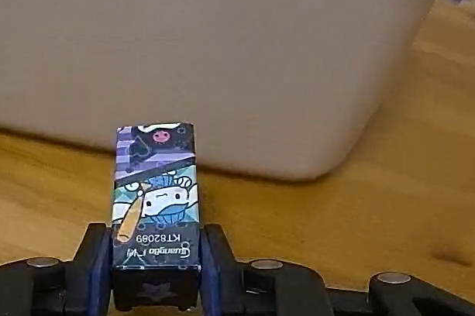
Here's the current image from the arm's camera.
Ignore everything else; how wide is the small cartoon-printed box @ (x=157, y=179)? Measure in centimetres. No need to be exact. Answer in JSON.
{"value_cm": 2}

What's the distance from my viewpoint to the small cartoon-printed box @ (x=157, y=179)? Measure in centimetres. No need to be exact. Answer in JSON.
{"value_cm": 15}

